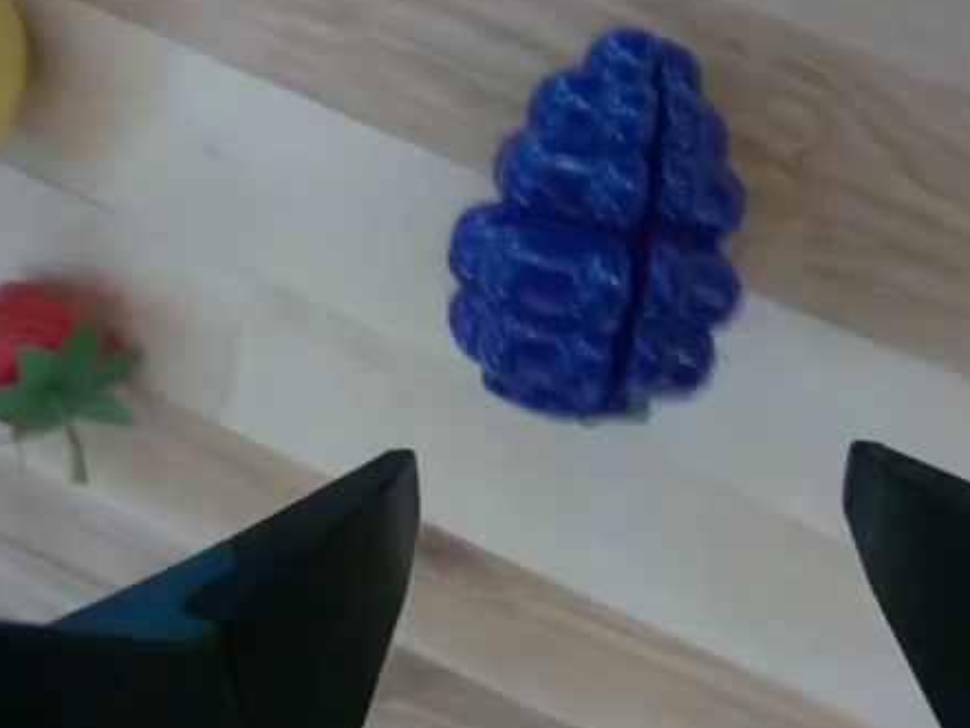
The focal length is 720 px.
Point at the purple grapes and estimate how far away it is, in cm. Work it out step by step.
Location: (600, 228)
Edge pixels: (536, 411), (685, 50)
Size in pixels = √((685 − 536)² + (411 − 50)²) = 391 px
Physical size ≈ 6.2 cm
Distance = focal length × physical size ÷ size in pixels = 720 × 6.2 ÷ 391 = 11.4 cm
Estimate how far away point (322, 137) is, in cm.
15.2
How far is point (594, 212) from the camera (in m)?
0.105
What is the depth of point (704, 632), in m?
0.175
